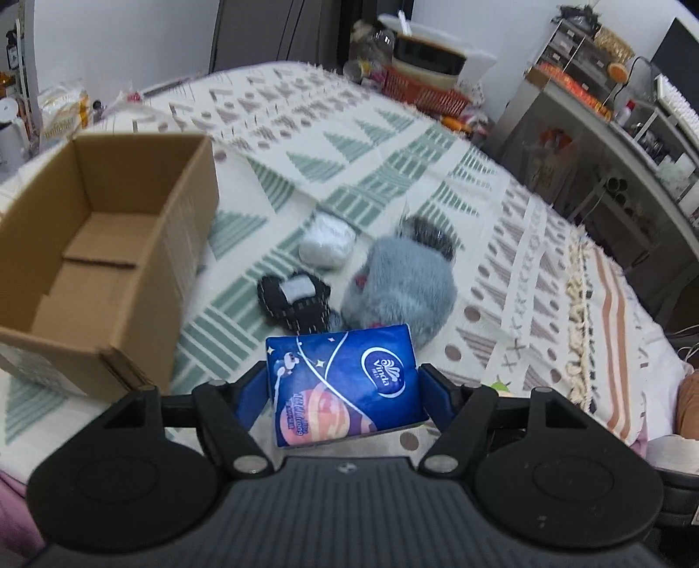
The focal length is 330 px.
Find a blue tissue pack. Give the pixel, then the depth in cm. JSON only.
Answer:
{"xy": [345, 385], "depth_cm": 13.3}

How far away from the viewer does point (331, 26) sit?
2.006 feet

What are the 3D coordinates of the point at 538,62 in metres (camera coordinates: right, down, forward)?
(0.507, -0.604, 0.586)

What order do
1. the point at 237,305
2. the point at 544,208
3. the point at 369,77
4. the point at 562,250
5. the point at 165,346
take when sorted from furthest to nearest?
the point at 369,77 → the point at 544,208 → the point at 562,250 → the point at 237,305 → the point at 165,346

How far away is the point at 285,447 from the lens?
12.1 centimetres

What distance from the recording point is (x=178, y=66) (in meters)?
1.119

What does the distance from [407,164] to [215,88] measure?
0.360m

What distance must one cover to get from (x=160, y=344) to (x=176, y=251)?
61 millimetres

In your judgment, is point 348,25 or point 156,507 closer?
point 156,507

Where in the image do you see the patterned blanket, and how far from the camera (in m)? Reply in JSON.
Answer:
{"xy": [393, 153], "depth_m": 0.453}

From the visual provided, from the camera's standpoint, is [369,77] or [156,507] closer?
[156,507]

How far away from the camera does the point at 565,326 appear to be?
360 millimetres

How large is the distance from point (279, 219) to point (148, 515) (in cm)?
30.4

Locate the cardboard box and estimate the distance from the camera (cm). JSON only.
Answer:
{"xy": [101, 258], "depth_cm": 23.6}

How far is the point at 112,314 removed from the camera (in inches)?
8.41

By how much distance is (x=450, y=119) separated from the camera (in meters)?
0.626

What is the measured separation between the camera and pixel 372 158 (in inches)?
17.07

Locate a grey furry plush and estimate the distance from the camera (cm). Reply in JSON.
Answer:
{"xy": [398, 289], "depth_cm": 20.9}

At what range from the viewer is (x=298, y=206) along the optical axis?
12.84 inches

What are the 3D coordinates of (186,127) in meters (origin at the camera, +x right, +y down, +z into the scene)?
(-0.211, -0.216, 0.354)

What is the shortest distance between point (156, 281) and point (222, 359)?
0.082m
